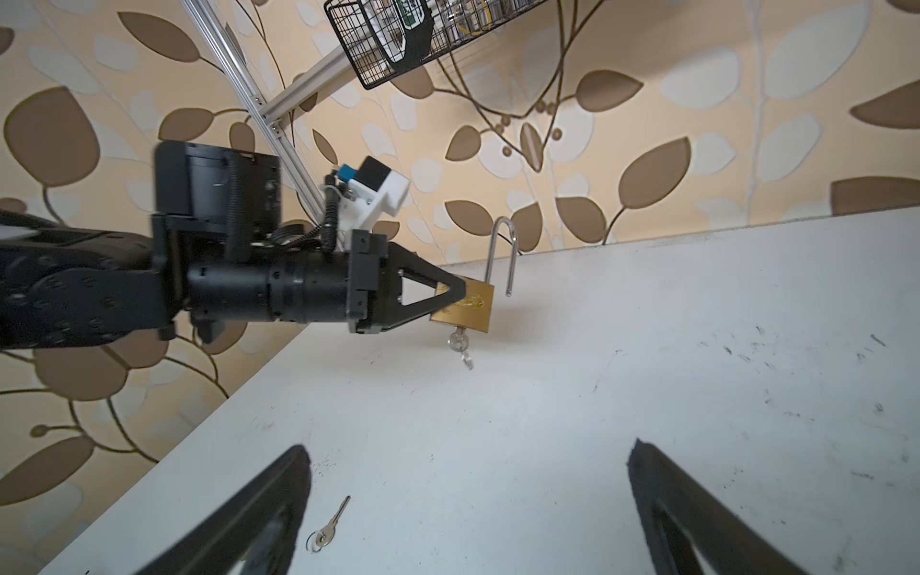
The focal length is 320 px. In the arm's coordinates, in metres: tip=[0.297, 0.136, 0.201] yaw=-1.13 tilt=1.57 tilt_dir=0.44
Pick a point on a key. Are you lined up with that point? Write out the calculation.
Key: pixel (327, 532)
Spot straight below the gripper: below the image
Error right in the image ~ -0.223 m
Error up in the image ~ 0.115 m
Image right, in the arm's axes = (cos(yaw), sin(yaw)) = (cos(-1.13), sin(-1.13)) = (0.427, -0.904)
Image up, in the arm's axes = (-sin(yaw), cos(yaw)) = (0.904, 0.427)
Move = error right * image right + error up * image up = -0.223 * (0.427, -0.904) + 0.115 * (0.904, 0.427) = (0.009, 0.251) m
New position = tip + move = (0.297, 0.136) + (0.009, 0.251) = (0.306, 0.387) m
Length of the move = sqrt(0.009**2 + 0.251**2) = 0.251 m
Lined up (within 0.02 m)? 0.251 >= 0.02, so no
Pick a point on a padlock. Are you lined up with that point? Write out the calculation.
Padlock: pixel (465, 314)
Spot straight below the gripper: below the image
Error right in the image ~ -0.030 m
Error up in the image ~ 0.194 m
Image right, in the arm's axes = (cos(yaw), sin(yaw)) = (cos(-1.13), sin(-1.13)) = (0.427, -0.904)
Image up, in the arm's axes = (-sin(yaw), cos(yaw)) = (0.904, 0.427)
Move = error right * image right + error up * image up = -0.030 * (0.427, -0.904) + 0.194 * (0.904, 0.427) = (0.163, 0.110) m
New position = tip + move = (0.297, 0.136) + (0.163, 0.110) = (0.460, 0.246) m
Length of the move = sqrt(0.163**2 + 0.110**2) = 0.197 m
Lined up (within 0.02 m)? 0.197 >= 0.02, so no
